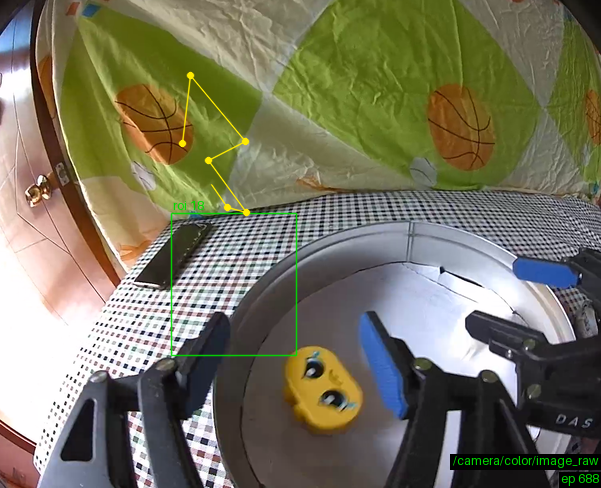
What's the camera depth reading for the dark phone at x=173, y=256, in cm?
Estimated at 34.4 centimetres.
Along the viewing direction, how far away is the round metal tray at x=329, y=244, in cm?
22.7 centimetres.
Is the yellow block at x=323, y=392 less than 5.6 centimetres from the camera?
no
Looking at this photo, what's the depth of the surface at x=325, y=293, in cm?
Looks like 24.1 centimetres.
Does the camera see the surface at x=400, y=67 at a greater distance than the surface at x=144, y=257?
no
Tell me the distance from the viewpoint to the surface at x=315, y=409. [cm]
I'd say 12.5 centimetres.
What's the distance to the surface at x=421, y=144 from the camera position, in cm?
The surface at x=421, y=144 sits about 34.4 centimetres away.
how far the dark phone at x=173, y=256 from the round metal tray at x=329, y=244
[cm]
25.4 centimetres or so.
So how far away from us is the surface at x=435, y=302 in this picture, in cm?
Depth: 20.7 centimetres.
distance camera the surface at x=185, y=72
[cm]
Around 27.9 centimetres.
